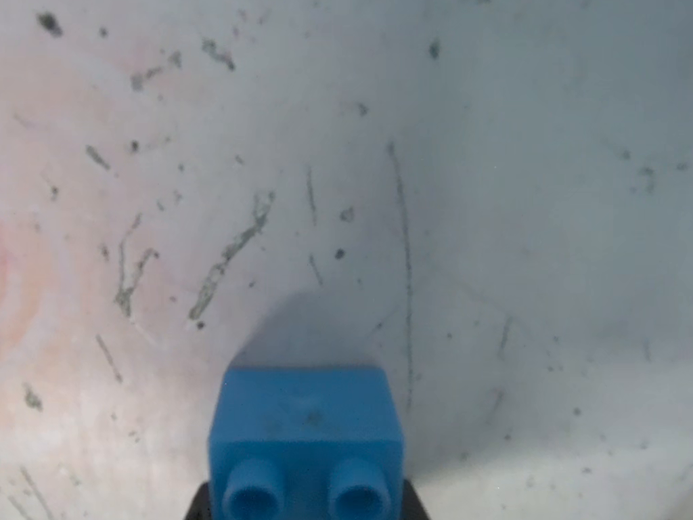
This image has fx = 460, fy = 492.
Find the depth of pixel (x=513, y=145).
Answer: approximately 3.2 inches
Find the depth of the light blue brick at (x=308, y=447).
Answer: approximately 2.9 inches
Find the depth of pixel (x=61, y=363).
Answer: approximately 3.4 inches
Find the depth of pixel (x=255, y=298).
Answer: approximately 3.4 inches
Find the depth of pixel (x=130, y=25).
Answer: approximately 2.7 inches
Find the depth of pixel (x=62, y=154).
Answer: approximately 2.9 inches
